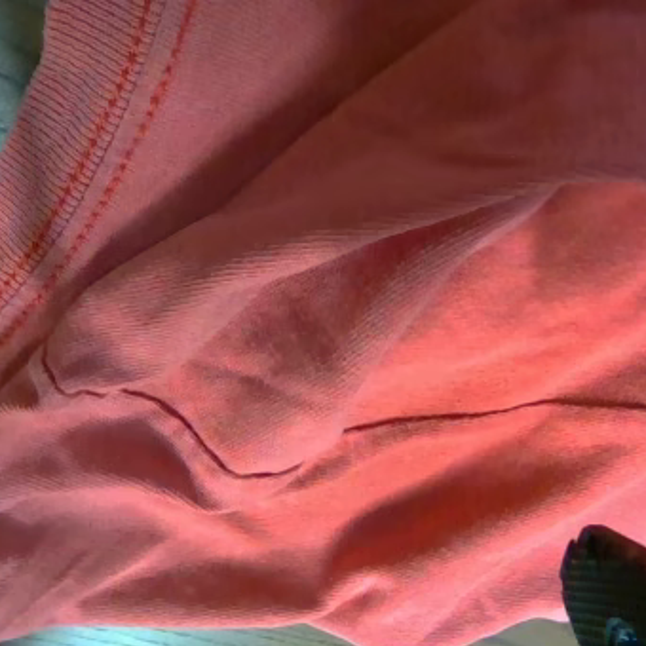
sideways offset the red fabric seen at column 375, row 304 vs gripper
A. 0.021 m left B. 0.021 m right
B

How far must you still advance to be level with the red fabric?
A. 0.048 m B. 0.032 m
A

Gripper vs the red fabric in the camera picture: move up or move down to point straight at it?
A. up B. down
A

